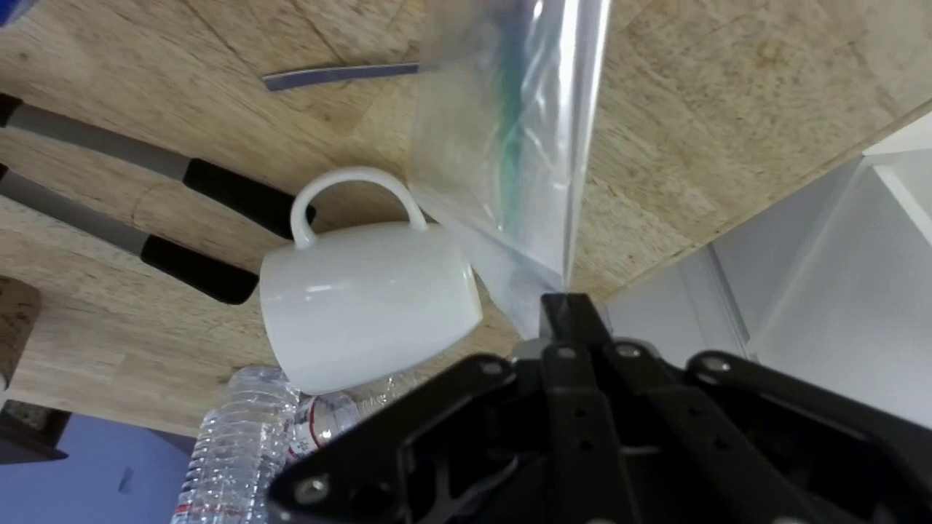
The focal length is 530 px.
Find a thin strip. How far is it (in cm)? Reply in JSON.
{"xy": [341, 76], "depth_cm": 26.1}
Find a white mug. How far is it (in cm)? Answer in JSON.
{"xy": [364, 299], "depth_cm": 29.7}
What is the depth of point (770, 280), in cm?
54.2
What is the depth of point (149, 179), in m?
0.313
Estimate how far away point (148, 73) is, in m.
0.259
